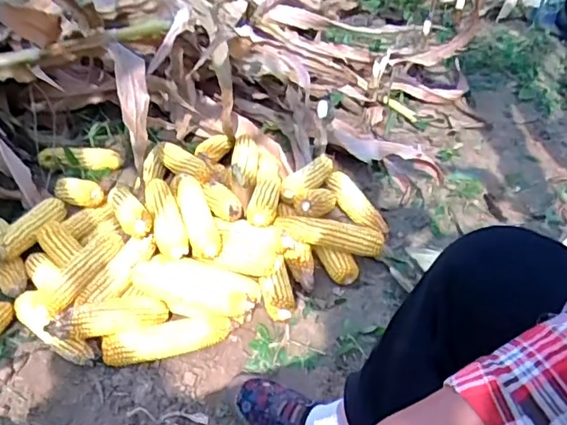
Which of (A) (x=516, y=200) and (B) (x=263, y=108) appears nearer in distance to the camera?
(A) (x=516, y=200)

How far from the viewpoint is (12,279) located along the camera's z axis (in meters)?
0.976

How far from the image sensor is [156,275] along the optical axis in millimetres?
962

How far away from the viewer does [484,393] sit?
0.349m

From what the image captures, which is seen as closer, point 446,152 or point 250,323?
point 250,323

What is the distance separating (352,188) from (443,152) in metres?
0.314

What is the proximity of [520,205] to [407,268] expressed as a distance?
0.367 metres

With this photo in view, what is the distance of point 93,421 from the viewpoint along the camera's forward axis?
82.4 centimetres

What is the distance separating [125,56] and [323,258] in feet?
1.764

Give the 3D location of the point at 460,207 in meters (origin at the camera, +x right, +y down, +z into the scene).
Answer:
(0.375, -0.010, 1.209)

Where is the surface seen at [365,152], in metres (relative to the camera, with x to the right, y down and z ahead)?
(0.181, -0.131, 1.251)

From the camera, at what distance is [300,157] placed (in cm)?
133.8

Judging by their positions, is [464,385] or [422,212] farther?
[422,212]

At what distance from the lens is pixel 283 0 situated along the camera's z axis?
1869 mm

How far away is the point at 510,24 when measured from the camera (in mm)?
1928

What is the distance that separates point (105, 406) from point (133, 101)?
539 mm

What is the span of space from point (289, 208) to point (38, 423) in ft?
1.839

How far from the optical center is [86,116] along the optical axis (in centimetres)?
135.1

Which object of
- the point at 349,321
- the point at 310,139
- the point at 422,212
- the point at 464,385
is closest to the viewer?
the point at 464,385

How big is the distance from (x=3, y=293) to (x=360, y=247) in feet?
2.044

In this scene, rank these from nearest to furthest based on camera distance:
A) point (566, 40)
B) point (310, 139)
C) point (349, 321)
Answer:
point (349, 321)
point (310, 139)
point (566, 40)

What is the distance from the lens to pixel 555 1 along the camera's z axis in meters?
1.850

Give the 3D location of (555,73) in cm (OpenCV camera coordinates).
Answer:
(80.1, -40.9, 167.3)
